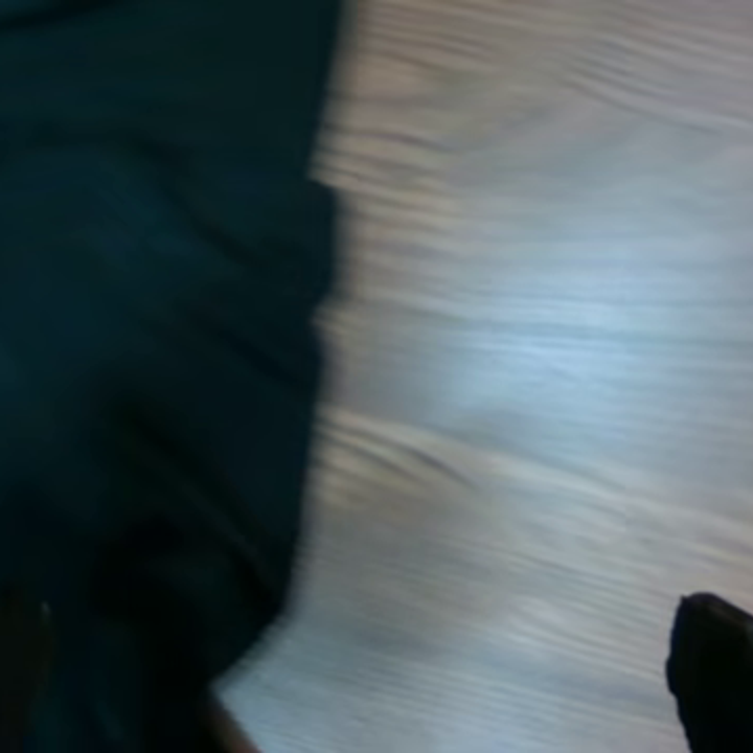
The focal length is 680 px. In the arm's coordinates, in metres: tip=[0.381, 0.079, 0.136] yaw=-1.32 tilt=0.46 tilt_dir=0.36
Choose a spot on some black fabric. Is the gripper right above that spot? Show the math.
Black fabric: pixel (11, 272)
Spot straight below the gripper: (378, 475)
Offset right in the image ≈ -0.134 m
Offset up in the image ≈ 0.070 m
Image right, in the arm's axes = (cos(yaw), sin(yaw)) = (cos(-1.32), sin(-1.32)) = (0.248, -0.969)
Image up, in the arm's axes = (-sin(yaw), cos(yaw)) = (0.969, 0.248)
Move = offset right × image right + offset up × image up = -0.134 × (0.248, -0.969) + 0.070 × (0.969, 0.248) = (0.035, 0.147) m
New position = tip + move = (0.381, 0.079) + (0.035, 0.147) = (0.416, 0.226) m
Distance to move = √(0.035² + 0.147²) = 0.151 m
Lined up (within 0.02 m)? 0.151 ≥ 0.02, so no
